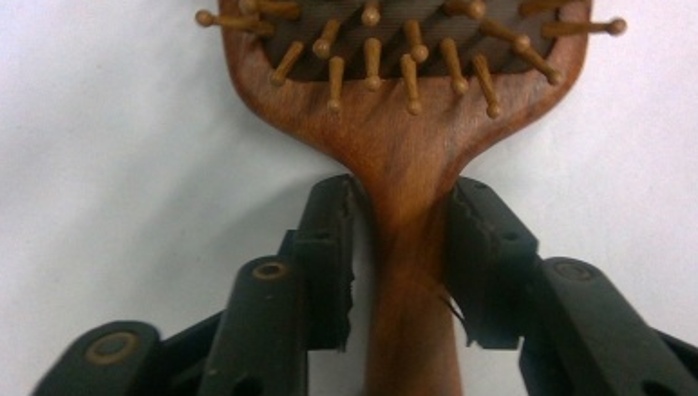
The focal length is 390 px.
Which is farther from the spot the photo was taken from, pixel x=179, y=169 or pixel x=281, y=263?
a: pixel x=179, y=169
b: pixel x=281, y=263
a: pixel x=179, y=169
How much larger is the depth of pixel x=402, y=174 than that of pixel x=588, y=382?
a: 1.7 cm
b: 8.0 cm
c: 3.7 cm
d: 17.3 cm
c: 3.7 cm
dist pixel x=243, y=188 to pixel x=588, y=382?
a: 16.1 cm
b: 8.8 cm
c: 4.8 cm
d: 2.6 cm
b: 8.8 cm
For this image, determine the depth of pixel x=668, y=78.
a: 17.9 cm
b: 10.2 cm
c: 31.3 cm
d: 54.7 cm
b: 10.2 cm
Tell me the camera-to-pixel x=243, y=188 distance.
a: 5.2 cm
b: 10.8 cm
b: 10.8 cm
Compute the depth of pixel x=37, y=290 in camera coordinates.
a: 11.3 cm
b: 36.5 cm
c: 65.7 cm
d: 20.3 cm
a: 11.3 cm
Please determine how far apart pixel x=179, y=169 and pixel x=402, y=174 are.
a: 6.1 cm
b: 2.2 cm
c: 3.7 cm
a: 6.1 cm
